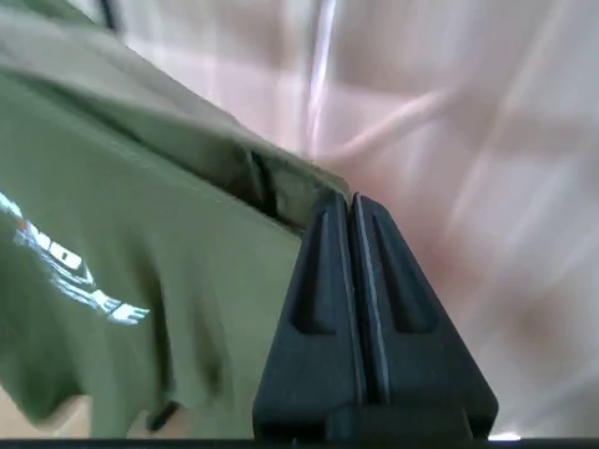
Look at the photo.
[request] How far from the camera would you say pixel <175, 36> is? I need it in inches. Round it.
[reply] 24 inches
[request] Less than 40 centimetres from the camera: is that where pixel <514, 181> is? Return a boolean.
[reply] False
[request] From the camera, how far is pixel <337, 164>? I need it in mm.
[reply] 621 millimetres
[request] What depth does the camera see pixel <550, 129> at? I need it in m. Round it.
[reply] 0.43 metres
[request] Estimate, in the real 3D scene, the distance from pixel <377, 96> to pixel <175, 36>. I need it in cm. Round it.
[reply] 32 centimetres
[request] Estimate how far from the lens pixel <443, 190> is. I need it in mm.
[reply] 555 millimetres
